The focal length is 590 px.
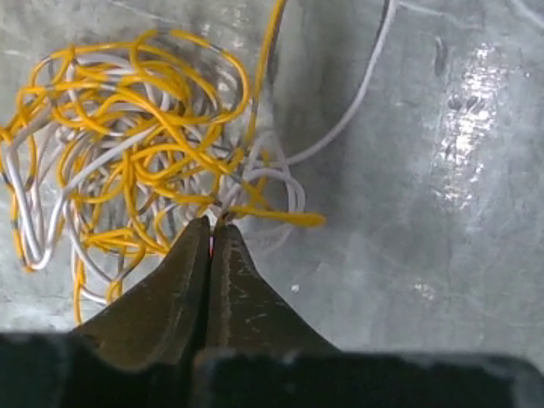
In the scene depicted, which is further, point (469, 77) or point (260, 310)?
point (469, 77)

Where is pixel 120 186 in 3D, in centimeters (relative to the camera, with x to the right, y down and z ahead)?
(-4.5, -0.5, 17.2)

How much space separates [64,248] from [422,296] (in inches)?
4.38

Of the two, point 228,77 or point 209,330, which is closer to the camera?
point 209,330

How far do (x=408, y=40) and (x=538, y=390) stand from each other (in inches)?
5.08

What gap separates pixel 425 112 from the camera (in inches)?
6.17

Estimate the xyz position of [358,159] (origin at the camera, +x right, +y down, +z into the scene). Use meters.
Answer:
(0.024, -0.012, 0.164)

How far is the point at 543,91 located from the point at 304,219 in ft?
0.233

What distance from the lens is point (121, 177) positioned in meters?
0.173

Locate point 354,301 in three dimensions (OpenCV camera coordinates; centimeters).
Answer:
(2.4, 2.9, 17.9)

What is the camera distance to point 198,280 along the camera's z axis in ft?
0.342

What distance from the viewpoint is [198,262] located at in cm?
11.3

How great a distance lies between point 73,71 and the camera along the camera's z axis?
0.165m

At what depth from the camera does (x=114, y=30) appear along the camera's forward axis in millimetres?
160

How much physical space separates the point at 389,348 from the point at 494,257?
0.042 m

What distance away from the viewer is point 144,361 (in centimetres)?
6.8

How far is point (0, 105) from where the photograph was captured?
173 mm

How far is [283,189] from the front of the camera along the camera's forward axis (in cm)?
17.0

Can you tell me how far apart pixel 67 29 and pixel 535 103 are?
128 mm
